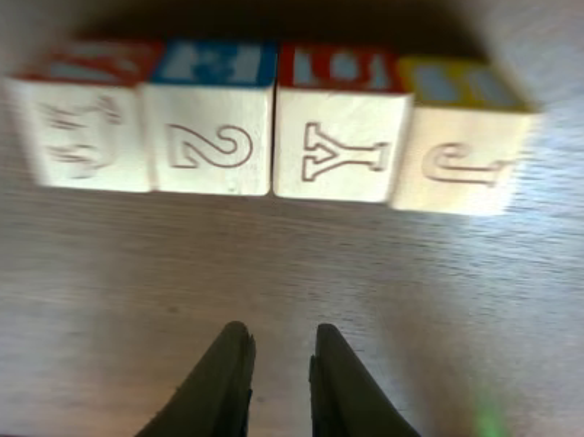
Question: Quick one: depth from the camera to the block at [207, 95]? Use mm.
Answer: 105 mm

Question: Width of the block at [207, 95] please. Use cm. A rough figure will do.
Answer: 3 cm

